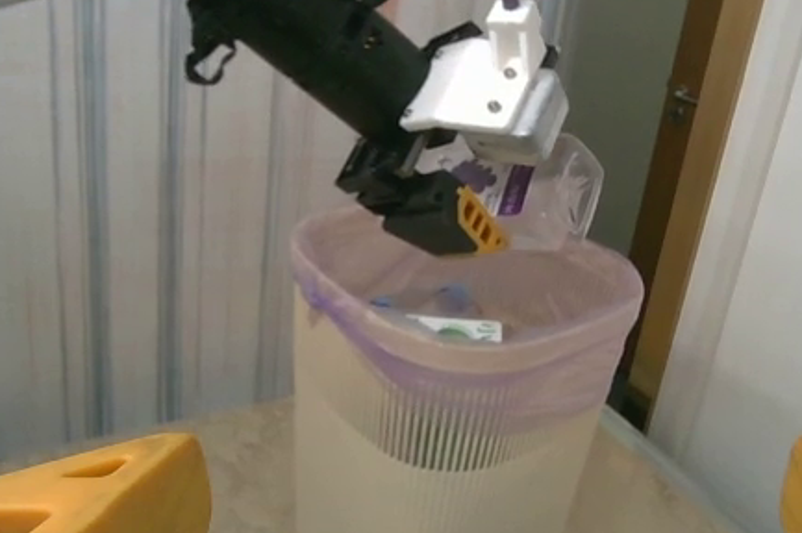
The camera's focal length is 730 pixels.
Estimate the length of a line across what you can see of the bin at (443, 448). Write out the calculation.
Actual size: about 23.6 cm
Opposite edges: (295, 418), (583, 460)
Size in pixels = sqrt((583 - 295)^2 + (460 - 418)^2) = 291 px
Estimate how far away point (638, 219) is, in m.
2.555
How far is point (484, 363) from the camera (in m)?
0.457
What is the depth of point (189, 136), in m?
0.769
